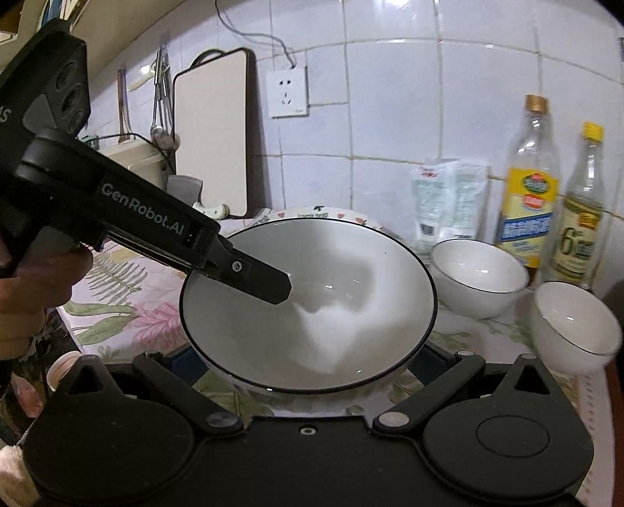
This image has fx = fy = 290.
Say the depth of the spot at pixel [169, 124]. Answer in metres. approx. 0.636 metres
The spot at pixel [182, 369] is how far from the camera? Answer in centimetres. approx. 9.4 centimetres
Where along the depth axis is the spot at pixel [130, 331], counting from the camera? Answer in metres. approx. 0.310 metres
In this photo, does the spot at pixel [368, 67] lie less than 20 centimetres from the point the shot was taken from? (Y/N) N
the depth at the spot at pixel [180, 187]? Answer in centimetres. approx. 66.8 centimetres
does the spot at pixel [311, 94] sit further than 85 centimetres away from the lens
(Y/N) N
